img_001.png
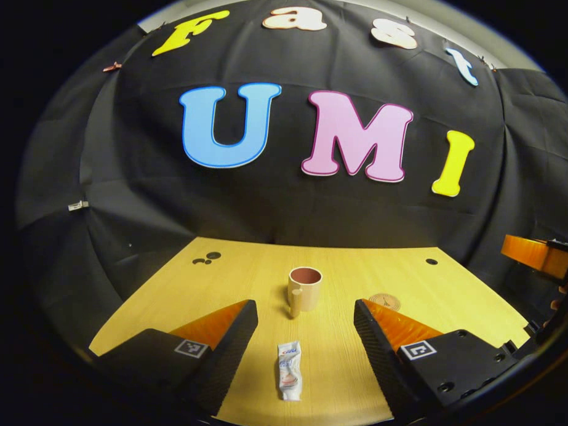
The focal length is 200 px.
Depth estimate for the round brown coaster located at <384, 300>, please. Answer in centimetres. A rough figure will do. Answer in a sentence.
Seen from the camera, the round brown coaster located at <384, 300> lies at a depth of 43 cm.

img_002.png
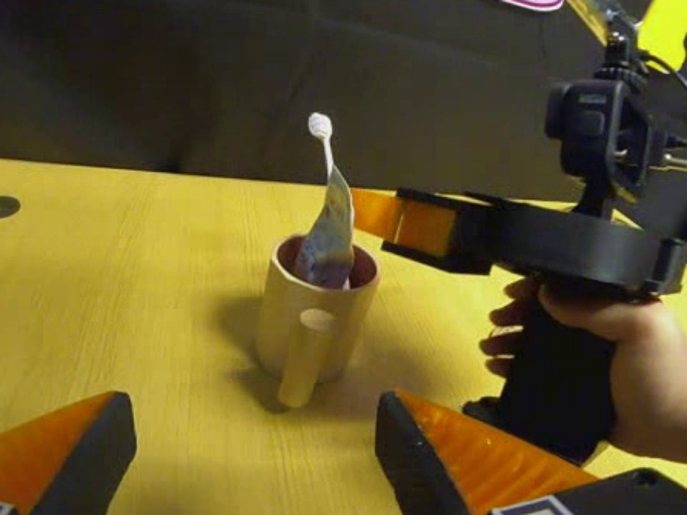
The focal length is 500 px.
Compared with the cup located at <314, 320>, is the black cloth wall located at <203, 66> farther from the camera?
Yes.

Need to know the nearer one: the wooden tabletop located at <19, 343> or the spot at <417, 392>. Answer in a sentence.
From the camera's viewpoint, the closer of the wooden tabletop located at <19, 343> and the spot at <417, 392> is the wooden tabletop located at <19, 343>.

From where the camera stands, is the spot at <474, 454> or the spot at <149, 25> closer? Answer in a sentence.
Of the two, the spot at <474, 454> and the spot at <149, 25>, the one nearest the camera is the spot at <474, 454>.

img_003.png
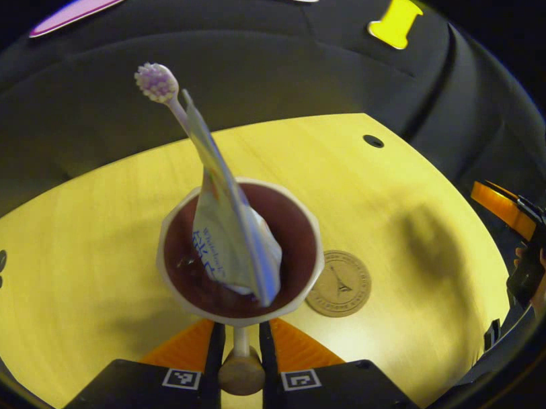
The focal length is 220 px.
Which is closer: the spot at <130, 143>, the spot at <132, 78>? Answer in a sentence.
In the depth comparison of the spot at <130, 143> and the spot at <132, 78>, the closer one is the spot at <132, 78>.

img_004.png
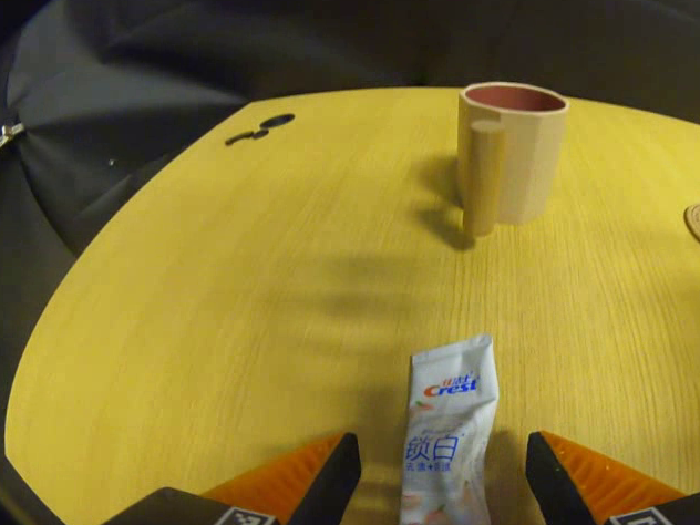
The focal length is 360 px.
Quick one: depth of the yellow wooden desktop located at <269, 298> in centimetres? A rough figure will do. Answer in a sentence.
The yellow wooden desktop located at <269, 298> lies at roughly 24 cm from the camera.

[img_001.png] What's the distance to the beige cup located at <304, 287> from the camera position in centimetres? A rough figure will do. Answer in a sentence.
The estimated depth of the beige cup located at <304, 287> from the camera is 39 cm.

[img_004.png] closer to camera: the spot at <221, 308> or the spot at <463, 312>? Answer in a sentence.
Between the spot at <221, 308> and the spot at <463, 312>, the one closer to the camera is the spot at <463, 312>.

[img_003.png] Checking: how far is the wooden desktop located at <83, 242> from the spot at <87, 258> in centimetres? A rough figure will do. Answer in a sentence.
The vector from the wooden desktop located at <83, 242> to the spot at <87, 258> has a length of 3 cm.

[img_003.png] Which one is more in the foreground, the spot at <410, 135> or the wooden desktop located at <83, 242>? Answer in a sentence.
The nearer to the camera, of the spot at <410, 135> and the wooden desktop located at <83, 242>, is the wooden desktop located at <83, 242>.

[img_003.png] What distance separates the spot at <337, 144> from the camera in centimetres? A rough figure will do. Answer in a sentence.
The distance between the lens and the spot at <337, 144> is 42 cm.

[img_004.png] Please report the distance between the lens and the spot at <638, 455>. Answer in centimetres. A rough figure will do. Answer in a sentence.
The distance between the lens and the spot at <638, 455> is 11 cm.

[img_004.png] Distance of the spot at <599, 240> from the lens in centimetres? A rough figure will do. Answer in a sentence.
The z-distance from the camera to the spot at <599, 240> is 22 cm.

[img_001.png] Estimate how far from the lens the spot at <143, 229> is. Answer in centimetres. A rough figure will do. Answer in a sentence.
The distance between the lens and the spot at <143, 229> is 66 cm.

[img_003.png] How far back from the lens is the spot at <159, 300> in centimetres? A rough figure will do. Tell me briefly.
The depth of the spot at <159, 300> is 19 cm.

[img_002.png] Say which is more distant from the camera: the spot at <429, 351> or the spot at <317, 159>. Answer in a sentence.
Of the two, the spot at <429, 351> and the spot at <317, 159>, the farther is the spot at <317, 159>.

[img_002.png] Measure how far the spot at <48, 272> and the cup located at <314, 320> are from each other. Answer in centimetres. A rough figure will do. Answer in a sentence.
The spot at <48, 272> and the cup located at <314, 320> sit about 27 cm from each other.

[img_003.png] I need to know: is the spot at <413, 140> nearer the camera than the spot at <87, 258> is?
No.

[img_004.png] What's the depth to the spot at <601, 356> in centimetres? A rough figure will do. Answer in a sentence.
The camera is separated from the spot at <601, 356> by 16 cm.

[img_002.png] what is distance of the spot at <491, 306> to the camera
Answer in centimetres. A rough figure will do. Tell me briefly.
The spot at <491, 306> sits 50 cm from the camera.

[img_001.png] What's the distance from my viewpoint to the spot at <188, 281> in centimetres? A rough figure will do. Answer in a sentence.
Relative to the camera, the spot at <188, 281> sits at a depth of 49 cm.

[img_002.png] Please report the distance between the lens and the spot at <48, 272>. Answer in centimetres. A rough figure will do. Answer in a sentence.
Relative to the camera, the spot at <48, 272> sits at a depth of 38 cm.

